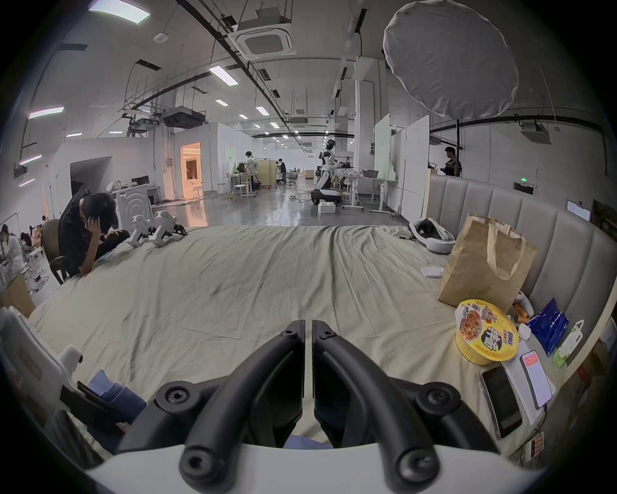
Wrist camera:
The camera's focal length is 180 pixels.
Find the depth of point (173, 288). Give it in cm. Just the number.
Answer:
44.9
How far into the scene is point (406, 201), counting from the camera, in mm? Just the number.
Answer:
2978
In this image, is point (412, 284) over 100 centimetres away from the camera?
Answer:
no
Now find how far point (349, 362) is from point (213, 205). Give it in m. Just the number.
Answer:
5.544
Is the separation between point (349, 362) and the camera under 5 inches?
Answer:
yes
